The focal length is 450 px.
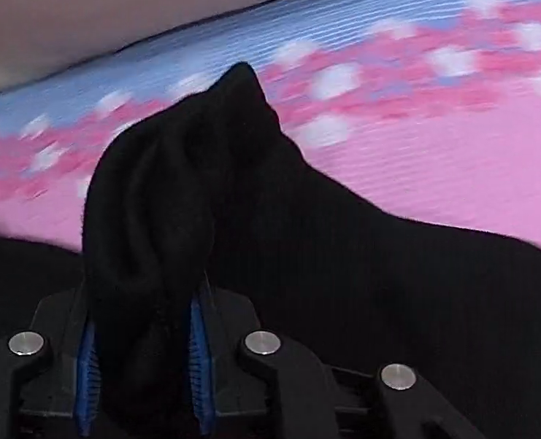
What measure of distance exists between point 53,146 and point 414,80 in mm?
335

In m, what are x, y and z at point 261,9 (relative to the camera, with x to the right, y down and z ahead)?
(-0.001, -0.203, 0.407)

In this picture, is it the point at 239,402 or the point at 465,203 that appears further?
the point at 465,203

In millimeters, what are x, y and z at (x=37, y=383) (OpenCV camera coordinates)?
(-38, 30, 67)

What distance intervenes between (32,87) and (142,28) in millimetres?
195

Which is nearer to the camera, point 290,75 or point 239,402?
point 239,402

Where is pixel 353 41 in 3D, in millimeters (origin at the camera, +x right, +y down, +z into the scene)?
(76, -145, 358)

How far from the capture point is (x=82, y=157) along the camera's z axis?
37.8cm

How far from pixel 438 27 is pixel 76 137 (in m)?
0.350

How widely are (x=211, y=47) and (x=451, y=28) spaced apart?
0.229m

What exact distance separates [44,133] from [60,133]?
2.8 centimetres

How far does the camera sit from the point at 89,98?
17.00 inches

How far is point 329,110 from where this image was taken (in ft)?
1.062

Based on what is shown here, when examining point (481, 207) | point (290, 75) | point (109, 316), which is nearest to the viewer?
point (109, 316)

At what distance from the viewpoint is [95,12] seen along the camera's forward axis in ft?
1.156

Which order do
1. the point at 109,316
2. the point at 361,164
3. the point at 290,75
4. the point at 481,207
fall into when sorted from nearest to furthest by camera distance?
the point at 109,316 < the point at 481,207 < the point at 361,164 < the point at 290,75

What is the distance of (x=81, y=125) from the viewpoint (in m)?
0.407

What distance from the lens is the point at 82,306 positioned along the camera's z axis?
3.47 inches

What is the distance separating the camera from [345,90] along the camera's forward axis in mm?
331

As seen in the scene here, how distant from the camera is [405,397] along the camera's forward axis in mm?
72

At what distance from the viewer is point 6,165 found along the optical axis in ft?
1.323

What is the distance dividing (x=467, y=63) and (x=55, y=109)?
1.354ft

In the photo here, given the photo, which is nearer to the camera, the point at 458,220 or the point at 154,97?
the point at 458,220
